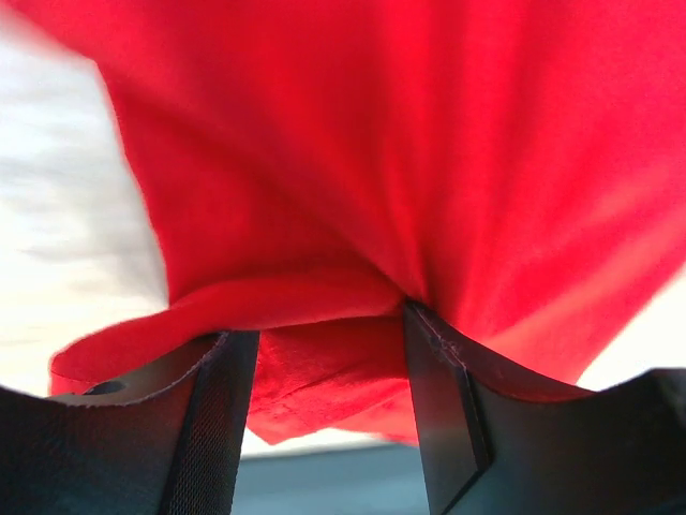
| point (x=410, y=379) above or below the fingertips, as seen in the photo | Below. |
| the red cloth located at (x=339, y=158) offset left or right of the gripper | 2 mm right. |
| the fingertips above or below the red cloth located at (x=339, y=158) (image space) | Below. |
